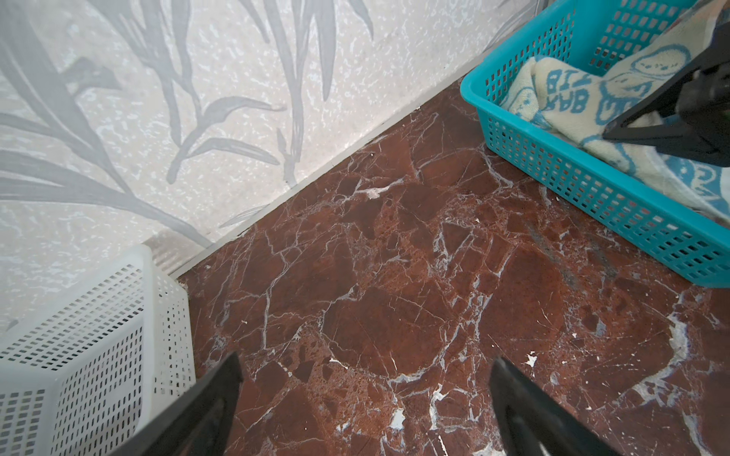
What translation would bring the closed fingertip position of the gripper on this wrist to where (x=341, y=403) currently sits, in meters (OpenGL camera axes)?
(-0.027, -0.149, -0.216)

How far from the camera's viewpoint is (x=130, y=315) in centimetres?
44.6

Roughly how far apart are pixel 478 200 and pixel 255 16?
37.5 centimetres

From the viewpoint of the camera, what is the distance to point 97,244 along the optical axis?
0.413 meters

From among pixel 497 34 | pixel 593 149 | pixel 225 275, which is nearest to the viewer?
pixel 593 149

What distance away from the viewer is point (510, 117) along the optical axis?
0.945ft

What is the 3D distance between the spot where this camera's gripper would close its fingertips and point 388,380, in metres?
0.245

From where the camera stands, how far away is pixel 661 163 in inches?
8.60

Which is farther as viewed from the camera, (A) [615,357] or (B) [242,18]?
(B) [242,18]

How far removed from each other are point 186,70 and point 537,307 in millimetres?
508

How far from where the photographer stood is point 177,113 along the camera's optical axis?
353 millimetres

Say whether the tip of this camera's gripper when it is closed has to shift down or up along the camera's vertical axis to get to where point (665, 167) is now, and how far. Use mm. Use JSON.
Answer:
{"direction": "up", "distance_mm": 99}

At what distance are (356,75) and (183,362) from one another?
0.491 meters

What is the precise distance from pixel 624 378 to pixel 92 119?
2.118 feet

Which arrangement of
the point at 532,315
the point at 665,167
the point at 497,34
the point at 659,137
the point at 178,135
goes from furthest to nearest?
the point at 497,34 → the point at 178,135 → the point at 532,315 → the point at 665,167 → the point at 659,137

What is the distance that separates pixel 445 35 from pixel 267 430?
0.646 metres

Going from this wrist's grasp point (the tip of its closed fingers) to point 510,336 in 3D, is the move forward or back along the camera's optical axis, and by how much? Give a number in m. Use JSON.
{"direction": "forward", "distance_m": 0.195}

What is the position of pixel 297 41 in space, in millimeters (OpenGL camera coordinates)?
(-95, 248, -367)

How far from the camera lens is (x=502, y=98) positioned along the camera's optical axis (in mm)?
378

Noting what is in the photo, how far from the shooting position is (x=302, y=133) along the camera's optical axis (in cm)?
46.0

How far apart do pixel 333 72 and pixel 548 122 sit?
31.5 centimetres

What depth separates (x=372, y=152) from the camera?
0.473 metres

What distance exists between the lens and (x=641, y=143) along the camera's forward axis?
20.3 cm

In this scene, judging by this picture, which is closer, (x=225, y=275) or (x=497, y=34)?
(x=225, y=275)

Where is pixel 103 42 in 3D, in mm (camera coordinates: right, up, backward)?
(-284, 188, -279)

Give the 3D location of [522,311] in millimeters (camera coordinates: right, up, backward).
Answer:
(183, -91, -296)

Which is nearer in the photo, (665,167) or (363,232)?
(665,167)
